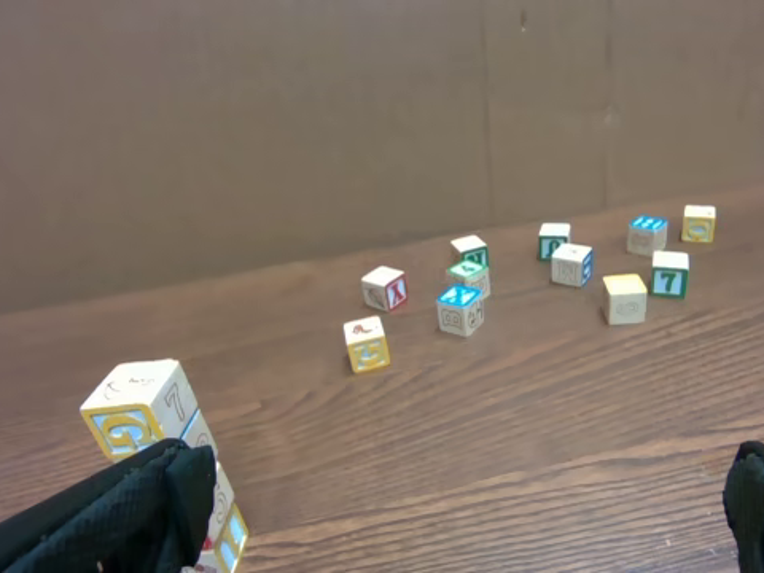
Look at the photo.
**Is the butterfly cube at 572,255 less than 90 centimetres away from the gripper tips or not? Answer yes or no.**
Yes

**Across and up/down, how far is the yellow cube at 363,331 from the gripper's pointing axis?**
Left: 6.8 centimetres, down: 14.0 centimetres

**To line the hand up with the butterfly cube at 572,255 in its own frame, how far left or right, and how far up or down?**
Right: 11.6 centimetres, down: 11.6 centimetres

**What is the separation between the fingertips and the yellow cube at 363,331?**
32.2 centimetres

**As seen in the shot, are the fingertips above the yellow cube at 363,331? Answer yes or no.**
No

